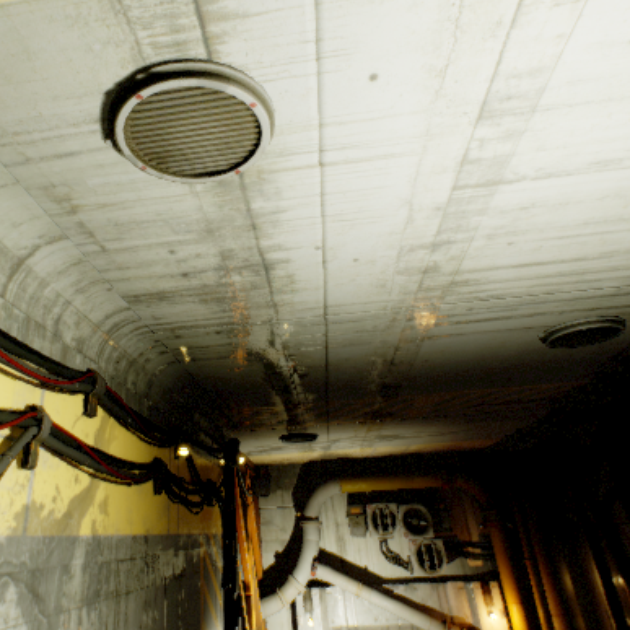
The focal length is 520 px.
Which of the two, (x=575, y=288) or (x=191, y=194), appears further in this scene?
(x=575, y=288)

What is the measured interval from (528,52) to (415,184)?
1.03 m

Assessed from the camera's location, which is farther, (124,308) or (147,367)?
(147,367)

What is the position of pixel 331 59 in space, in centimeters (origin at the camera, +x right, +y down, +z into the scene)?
(7, -115, 224)

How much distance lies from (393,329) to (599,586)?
12.3 metres

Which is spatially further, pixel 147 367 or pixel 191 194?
pixel 147 367

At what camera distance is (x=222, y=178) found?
280cm

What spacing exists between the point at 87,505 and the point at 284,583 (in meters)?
11.8

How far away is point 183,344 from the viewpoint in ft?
18.4

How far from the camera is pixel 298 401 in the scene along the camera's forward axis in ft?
28.6

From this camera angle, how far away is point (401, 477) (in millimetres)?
15665

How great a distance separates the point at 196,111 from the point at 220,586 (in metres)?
9.04

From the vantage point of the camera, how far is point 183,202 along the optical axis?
3.13 meters

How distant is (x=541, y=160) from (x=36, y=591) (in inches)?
165

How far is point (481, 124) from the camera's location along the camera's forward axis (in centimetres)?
282

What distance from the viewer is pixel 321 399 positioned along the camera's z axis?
343 inches

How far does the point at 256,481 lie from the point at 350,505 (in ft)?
8.85

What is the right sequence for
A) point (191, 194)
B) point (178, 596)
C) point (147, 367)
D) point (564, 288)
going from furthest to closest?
point (178, 596) → point (147, 367) → point (564, 288) → point (191, 194)

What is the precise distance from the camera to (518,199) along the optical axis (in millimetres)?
3600

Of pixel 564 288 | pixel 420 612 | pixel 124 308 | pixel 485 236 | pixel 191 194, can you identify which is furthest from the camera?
pixel 420 612

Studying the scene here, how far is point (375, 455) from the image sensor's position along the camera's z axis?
16.0 m

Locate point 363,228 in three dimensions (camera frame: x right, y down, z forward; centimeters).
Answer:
(33, -63, 372)

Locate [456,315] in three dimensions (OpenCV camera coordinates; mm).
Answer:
(1387, -45, 5593)
